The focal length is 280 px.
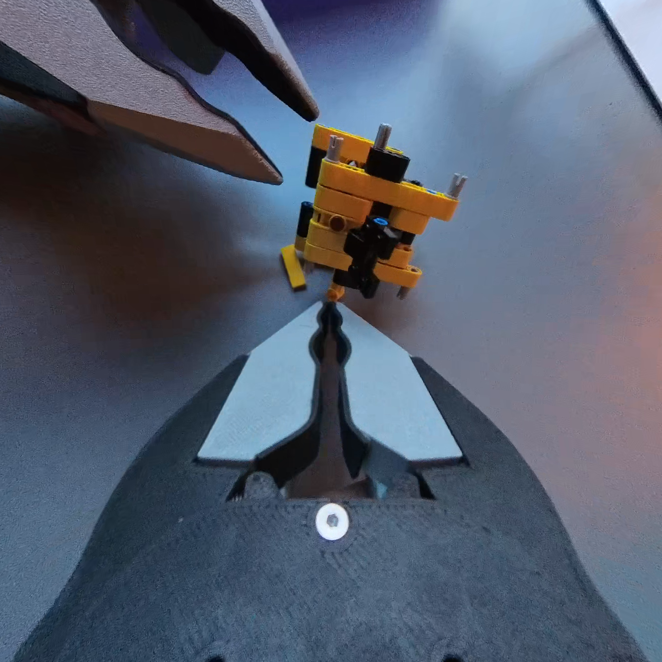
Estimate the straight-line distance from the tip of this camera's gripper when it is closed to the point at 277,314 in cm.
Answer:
2.9

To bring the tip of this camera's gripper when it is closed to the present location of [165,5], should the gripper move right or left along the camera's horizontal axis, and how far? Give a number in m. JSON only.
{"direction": "left", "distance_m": 0.062}

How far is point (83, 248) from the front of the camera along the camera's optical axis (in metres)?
0.151

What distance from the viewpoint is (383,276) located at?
130 mm

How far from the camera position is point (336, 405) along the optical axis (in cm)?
14.6

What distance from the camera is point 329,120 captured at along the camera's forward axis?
0.176 meters

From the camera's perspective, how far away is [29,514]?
0.418 ft

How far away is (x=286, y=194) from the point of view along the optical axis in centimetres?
16.5

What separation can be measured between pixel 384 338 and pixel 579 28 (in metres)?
0.296

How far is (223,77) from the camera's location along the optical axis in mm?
176

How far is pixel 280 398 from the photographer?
3.13 inches

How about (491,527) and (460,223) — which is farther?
(460,223)

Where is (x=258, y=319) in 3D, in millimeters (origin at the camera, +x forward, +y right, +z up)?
(151, -40, 6)

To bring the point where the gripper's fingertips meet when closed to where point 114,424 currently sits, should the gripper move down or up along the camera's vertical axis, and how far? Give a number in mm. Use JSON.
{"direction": "down", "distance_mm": 60}

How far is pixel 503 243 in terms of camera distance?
0.170 m

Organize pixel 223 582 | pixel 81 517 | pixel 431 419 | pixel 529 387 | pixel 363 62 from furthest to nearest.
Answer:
pixel 363 62 > pixel 529 387 > pixel 81 517 > pixel 431 419 > pixel 223 582

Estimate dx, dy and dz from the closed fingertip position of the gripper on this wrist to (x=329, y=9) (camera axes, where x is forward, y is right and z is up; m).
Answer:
(0.038, -0.001, 0.207)

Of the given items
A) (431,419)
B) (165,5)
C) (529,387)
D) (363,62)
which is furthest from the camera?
(363,62)

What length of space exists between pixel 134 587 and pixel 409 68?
274mm

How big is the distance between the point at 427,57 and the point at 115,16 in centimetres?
18.1

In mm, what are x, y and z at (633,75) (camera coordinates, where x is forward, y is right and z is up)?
(200, 218, 184)

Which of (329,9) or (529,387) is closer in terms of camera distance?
(529,387)

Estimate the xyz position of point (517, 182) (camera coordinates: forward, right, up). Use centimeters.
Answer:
(17.8, 12.0, 9.5)

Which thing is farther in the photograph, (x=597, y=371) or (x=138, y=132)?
(x=597, y=371)

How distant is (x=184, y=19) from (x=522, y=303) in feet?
0.684

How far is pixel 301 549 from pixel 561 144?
266 millimetres

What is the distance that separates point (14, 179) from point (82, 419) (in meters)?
0.140
